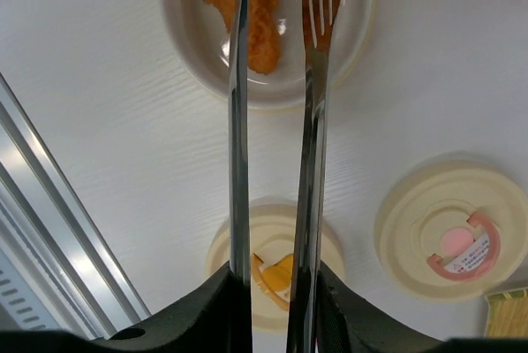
If you stuck a marker halfway between the orange lid at (274, 232) and the pink lid at (455, 230), which side of the marker would the orange lid at (274, 232) be on, right or left? Answer in JSON.
=> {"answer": "left"}
Suppose the pink lid at (455, 230) gets bumped leftward in the photo. Does that move it toward the centre? Answer in JSON.
=> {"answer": "yes"}
